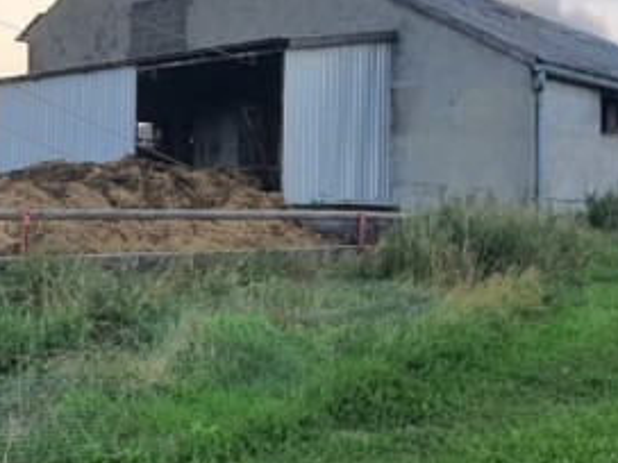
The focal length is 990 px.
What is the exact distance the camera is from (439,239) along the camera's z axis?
33.3ft

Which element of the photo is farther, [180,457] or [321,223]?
[321,223]

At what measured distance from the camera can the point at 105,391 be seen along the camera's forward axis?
17.8ft

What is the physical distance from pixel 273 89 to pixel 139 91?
116 inches

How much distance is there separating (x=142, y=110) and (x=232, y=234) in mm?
10759

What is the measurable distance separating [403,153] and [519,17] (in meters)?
9.17

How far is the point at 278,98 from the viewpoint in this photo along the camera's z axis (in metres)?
22.2

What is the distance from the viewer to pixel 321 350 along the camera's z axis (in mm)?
6465

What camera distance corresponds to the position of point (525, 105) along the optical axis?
14.5 meters

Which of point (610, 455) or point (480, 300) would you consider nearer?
point (610, 455)

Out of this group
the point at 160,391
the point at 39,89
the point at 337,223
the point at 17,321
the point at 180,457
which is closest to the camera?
the point at 180,457

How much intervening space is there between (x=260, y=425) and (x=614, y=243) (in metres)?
9.28

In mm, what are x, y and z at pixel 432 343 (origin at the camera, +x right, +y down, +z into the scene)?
(821, 733, 6605)

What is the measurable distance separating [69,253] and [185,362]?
2929 mm

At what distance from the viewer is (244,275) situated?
9.41 metres

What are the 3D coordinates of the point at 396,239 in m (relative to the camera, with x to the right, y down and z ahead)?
(0.93, 0.07, 10.49)

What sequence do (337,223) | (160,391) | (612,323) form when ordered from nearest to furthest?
(160,391)
(612,323)
(337,223)

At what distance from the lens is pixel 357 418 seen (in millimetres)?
5367

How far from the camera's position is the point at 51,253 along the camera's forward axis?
325 inches

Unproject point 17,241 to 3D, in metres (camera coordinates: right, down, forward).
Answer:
(-2.63, 0.08, 9.02)

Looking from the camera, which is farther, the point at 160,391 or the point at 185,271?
the point at 185,271

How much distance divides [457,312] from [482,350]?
96 cm

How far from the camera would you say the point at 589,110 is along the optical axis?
1588cm
